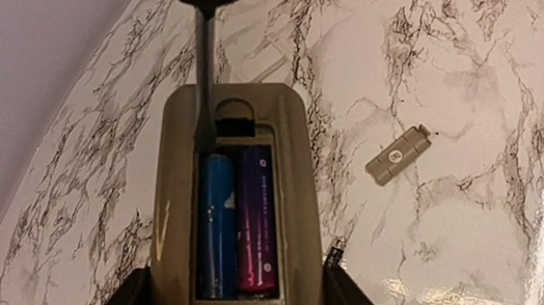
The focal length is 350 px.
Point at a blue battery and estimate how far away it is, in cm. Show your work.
Location: (217, 219)
Opposite edges: (198, 227), (236, 227)
Span in pixels = 236 - 198 = 38 px
True span ≈ 1.0 cm
Distance from the camera = focal length * true span / span in pixels = 350 * 1.0 / 38 = 9.2 cm
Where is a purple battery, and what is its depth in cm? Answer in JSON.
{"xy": [259, 260], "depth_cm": 8.4}
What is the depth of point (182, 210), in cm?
9.3
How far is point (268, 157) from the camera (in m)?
0.103
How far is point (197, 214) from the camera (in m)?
0.093
